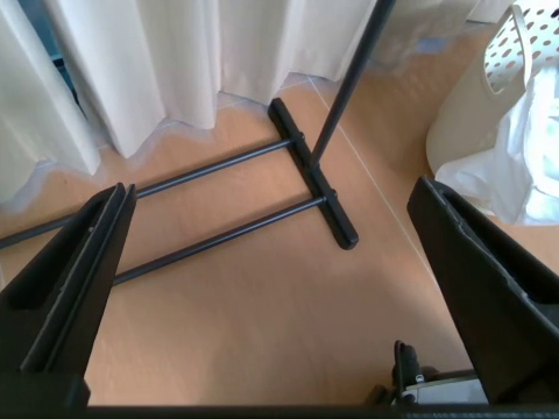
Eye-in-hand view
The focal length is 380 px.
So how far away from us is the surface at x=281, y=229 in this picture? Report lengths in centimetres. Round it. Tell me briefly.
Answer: Roughly 85 cm.
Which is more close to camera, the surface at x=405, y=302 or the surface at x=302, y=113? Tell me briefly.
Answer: Closer: the surface at x=405, y=302
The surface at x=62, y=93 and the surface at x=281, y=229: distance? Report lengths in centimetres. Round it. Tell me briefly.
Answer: About 50 cm.
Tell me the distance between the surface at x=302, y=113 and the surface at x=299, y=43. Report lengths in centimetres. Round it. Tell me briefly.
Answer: Approximately 17 cm.
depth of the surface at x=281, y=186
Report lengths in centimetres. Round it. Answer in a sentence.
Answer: Its depth is about 90 cm.
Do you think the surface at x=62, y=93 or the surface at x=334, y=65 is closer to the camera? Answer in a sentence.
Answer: The closer one is the surface at x=62, y=93.
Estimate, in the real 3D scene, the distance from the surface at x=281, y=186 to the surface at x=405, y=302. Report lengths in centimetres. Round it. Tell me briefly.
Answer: Looks like 37 cm.
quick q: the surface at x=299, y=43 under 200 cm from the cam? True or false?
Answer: true
